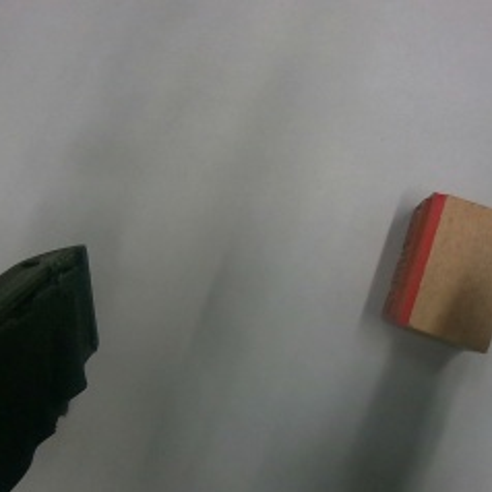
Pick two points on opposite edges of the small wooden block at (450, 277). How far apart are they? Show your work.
Physical span ≈ 3.4 cm
Endpoints: (432, 336), (475, 202)
Span in pixels = √((475 - 432)² + (336 - 202)²) = 141 px
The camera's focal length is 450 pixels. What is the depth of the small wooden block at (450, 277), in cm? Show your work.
Depth = focal length × physical span / span in pixels = 450 × 3.4 / 141 = 10.9 cm
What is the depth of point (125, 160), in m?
0.13
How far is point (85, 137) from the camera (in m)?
0.14
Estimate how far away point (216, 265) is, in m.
0.13
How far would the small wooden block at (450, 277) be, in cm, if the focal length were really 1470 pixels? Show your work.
Depth = focal length × physical span / span in pixels = 1470 × 3.4 / 141 = 35.4 cm
